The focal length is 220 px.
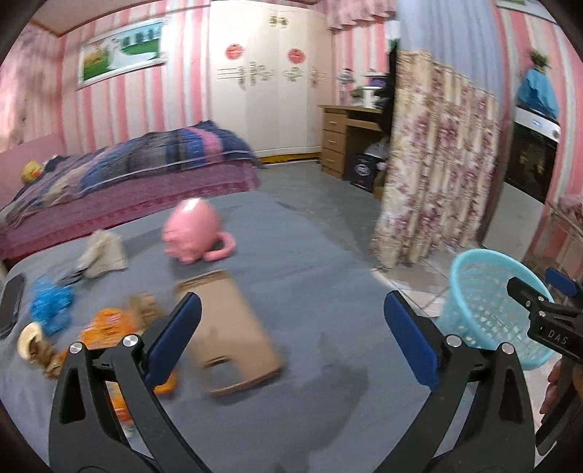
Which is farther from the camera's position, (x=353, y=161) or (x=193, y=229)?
(x=353, y=161)

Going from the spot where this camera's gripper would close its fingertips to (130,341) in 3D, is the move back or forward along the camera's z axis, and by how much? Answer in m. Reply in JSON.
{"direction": "back", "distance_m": 0.071}

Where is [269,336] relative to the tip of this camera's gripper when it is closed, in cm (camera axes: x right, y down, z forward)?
(-2.1, 6.8, 7.1)

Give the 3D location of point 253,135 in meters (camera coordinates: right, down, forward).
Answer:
(-0.439, -1.107, 2.400)

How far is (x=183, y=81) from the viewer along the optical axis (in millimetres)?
2178

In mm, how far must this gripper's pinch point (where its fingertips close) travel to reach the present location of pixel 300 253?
185

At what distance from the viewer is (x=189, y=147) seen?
103.4 centimetres

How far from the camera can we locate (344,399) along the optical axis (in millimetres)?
145

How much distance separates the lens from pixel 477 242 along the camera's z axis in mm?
1189

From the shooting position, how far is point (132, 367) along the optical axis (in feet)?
0.156

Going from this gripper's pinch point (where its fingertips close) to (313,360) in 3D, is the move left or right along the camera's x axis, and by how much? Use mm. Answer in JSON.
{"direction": "right", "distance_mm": 21}

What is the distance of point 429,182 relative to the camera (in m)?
0.778

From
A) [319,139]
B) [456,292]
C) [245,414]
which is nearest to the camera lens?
[245,414]

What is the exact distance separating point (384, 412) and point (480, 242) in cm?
162.9

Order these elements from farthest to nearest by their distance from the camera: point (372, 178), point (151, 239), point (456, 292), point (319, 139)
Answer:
point (319, 139), point (372, 178), point (151, 239), point (456, 292)

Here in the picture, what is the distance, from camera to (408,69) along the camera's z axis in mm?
561

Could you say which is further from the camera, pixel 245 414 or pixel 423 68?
pixel 423 68

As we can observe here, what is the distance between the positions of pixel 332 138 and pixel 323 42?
150.5 centimetres

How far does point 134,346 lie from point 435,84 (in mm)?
958

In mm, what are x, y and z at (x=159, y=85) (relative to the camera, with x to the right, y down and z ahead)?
(-1678, -1862, 2046)

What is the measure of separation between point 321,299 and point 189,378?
0.163 m

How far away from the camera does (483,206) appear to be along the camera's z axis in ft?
3.149

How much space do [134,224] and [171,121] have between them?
2.756 meters

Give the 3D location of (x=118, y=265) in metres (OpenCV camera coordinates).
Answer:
(-0.264, 0.053, 0.267)

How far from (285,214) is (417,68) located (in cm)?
70.1

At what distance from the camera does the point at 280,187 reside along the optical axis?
194.3 centimetres

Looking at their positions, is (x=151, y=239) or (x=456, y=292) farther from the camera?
(x=151, y=239)
